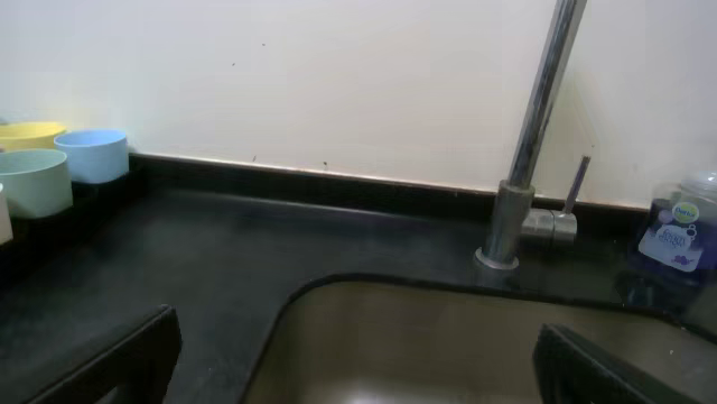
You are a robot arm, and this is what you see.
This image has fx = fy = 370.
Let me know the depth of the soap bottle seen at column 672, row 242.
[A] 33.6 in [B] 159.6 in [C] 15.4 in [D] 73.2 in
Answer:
C
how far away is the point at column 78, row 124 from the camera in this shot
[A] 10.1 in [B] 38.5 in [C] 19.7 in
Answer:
C
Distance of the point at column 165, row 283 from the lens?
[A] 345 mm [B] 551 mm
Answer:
A
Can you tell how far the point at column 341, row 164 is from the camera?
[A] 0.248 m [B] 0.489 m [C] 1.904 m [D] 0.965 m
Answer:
B
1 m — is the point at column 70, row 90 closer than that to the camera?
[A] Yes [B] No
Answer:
A
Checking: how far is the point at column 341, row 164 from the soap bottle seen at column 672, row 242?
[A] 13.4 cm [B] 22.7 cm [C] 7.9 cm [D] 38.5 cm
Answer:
D
